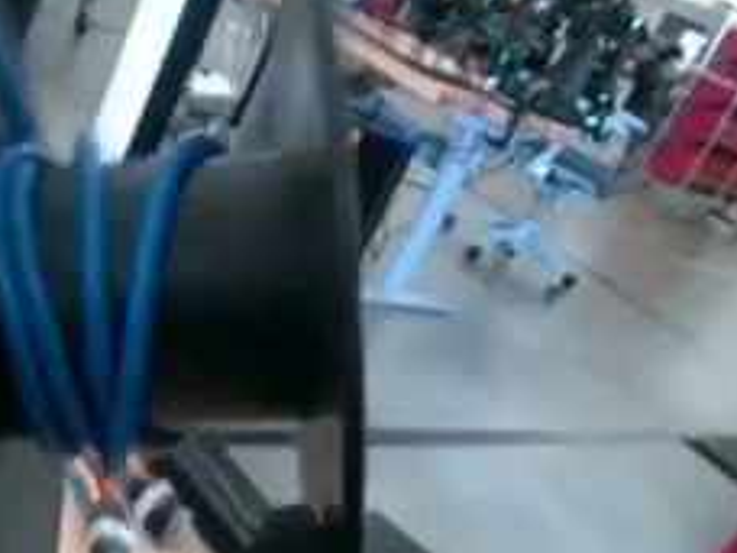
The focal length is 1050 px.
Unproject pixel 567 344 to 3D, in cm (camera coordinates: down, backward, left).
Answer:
(27.7, -423.6, -76.4)

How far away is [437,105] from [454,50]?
58.1cm

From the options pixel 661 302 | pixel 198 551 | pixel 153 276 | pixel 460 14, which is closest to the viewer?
pixel 153 276

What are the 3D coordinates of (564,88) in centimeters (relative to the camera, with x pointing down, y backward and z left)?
(-63.4, -377.9, -65.2)

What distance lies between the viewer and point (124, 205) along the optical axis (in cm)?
11.1

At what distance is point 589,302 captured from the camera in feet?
16.290

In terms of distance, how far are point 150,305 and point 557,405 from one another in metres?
3.512

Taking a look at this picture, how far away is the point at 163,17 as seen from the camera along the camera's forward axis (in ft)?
8.034

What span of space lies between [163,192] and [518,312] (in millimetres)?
4243

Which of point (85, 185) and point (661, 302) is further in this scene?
point (661, 302)

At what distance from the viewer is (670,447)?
12.095 ft

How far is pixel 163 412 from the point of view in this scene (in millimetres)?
114

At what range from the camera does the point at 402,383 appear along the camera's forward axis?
310.8 cm

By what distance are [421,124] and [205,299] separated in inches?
138.17

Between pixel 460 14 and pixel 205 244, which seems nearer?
pixel 205 244

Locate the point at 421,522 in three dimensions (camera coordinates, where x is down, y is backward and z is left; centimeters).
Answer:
(57.3, -241.5, -11.8)

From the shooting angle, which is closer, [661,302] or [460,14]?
[460,14]

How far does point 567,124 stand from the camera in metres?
3.712

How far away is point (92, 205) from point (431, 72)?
3276 millimetres

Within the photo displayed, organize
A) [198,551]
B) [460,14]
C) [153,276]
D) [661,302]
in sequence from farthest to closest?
[661,302] → [460,14] → [198,551] → [153,276]

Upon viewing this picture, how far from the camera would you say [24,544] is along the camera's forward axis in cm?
11.4

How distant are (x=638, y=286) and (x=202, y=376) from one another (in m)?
5.497

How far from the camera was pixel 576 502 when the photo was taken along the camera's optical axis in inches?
114.86
